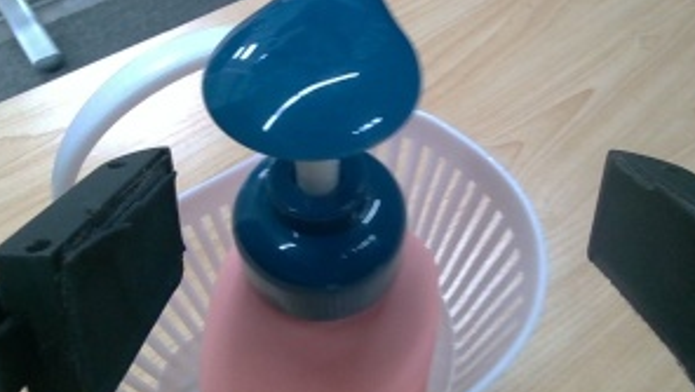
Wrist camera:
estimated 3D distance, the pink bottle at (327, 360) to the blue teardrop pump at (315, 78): 3.0 inches.
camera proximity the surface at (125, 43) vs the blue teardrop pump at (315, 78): The blue teardrop pump at (315, 78).
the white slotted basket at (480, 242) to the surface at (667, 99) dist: 8.6 inches.
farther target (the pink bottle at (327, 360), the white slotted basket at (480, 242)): The white slotted basket.
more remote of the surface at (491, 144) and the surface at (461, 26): The surface at (461, 26).
